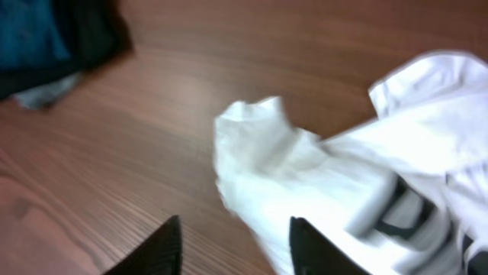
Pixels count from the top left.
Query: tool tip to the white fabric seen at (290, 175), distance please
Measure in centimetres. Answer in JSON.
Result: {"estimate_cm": 20.1}
